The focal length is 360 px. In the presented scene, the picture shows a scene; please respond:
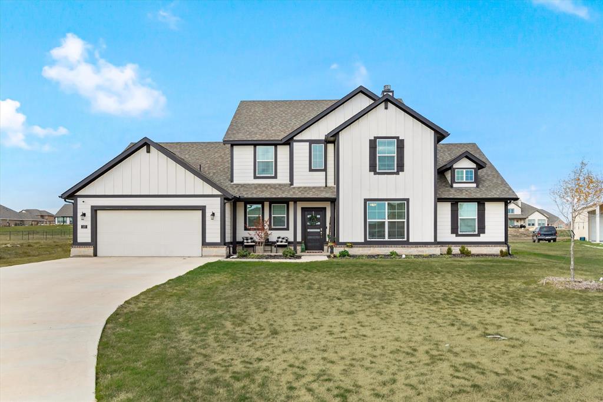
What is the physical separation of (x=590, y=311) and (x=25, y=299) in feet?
44.3

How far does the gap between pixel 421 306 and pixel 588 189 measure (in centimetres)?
760

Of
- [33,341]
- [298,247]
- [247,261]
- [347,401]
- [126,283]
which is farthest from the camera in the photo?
[298,247]

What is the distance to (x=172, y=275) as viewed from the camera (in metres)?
12.3

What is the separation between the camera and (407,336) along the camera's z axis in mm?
6316

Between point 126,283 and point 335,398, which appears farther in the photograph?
point 126,283

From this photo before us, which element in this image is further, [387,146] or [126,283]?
[387,146]

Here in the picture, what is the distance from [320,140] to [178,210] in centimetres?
839

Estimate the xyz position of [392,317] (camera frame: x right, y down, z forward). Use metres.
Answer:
(1.93, 2.47, 7.53)

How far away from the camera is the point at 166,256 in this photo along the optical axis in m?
18.0

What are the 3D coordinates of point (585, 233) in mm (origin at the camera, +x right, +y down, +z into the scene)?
(33122, 3844, 41406)

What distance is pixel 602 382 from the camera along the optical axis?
4.64m

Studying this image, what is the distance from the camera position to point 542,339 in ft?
20.4

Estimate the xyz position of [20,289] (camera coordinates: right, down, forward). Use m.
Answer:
(-7.93, 2.51, 10.02)

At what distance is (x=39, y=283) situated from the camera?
10836 millimetres

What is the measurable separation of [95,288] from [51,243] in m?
26.9

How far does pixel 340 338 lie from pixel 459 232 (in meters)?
15.5

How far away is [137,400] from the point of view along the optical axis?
417cm

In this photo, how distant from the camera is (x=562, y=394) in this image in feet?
14.2

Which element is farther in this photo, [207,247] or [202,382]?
[207,247]

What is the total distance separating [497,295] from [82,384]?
9.51 meters

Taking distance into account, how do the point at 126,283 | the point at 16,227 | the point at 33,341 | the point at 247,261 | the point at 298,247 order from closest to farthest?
1. the point at 33,341
2. the point at 126,283
3. the point at 247,261
4. the point at 298,247
5. the point at 16,227

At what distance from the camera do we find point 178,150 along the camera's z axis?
931 inches
